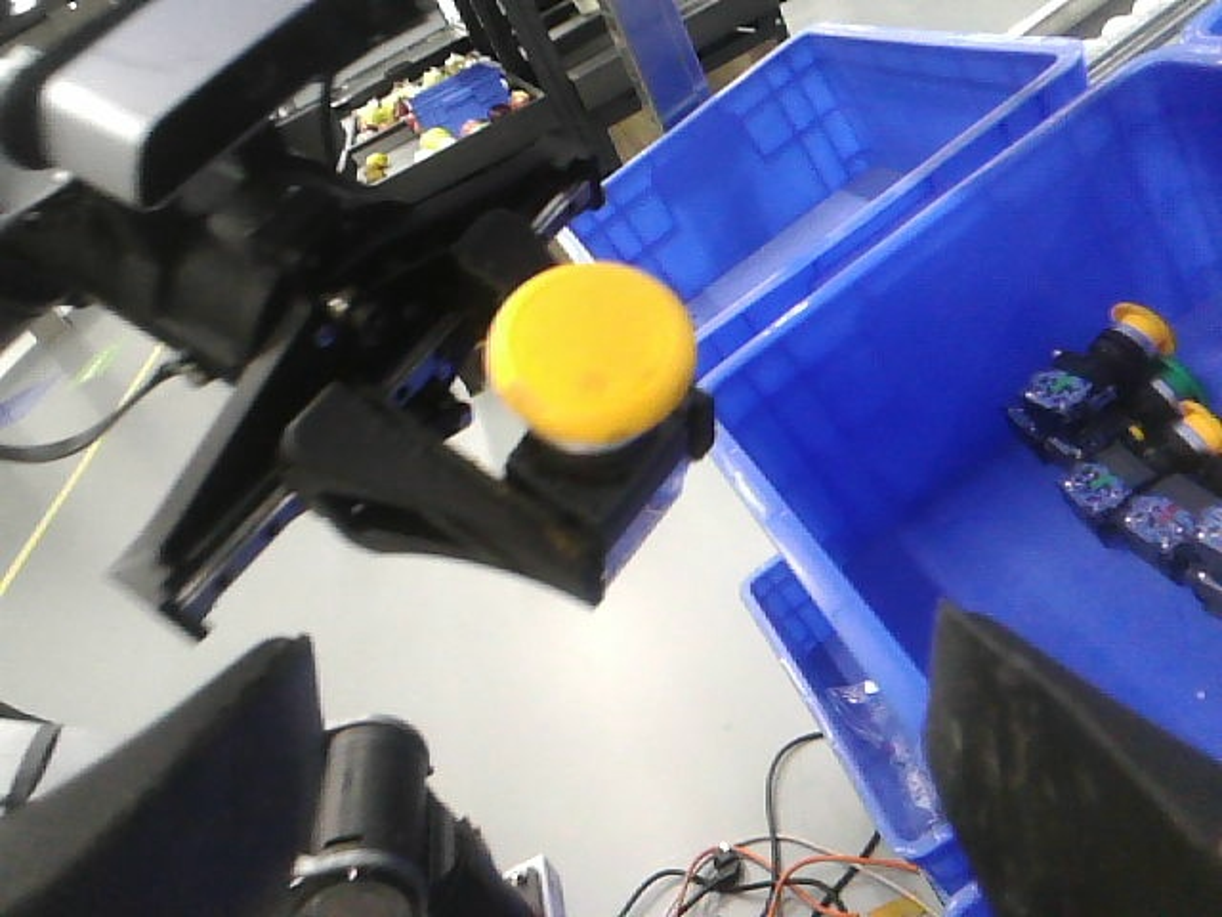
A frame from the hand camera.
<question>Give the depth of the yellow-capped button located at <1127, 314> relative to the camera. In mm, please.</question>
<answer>516 mm</answer>
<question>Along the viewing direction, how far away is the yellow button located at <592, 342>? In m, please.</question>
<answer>0.171 m</answer>
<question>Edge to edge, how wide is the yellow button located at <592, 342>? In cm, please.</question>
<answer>3.6 cm</answer>
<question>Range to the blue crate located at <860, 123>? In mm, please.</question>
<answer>925 mm</answer>
